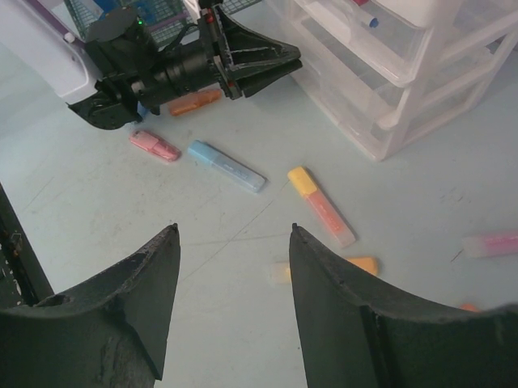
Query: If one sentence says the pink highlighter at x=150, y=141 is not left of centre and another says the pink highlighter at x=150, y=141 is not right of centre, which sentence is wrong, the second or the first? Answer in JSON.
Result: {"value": "the first"}
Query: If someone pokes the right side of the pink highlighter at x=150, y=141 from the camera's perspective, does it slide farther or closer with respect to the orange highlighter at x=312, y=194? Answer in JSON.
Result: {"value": "farther"}
